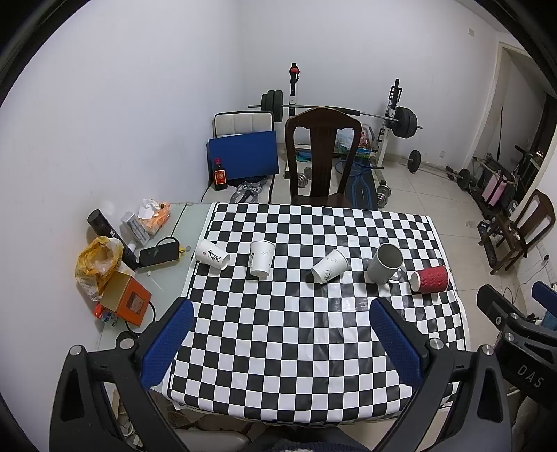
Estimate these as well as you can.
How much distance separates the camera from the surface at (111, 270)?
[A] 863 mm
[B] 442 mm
B
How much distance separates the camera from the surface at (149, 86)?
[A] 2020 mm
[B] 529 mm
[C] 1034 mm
B
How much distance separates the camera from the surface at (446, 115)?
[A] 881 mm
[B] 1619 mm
B
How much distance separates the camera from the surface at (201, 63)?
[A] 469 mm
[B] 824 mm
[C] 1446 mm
B
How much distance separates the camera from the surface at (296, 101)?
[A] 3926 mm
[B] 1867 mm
B
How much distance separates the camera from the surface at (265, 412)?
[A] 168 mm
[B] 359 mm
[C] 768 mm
B
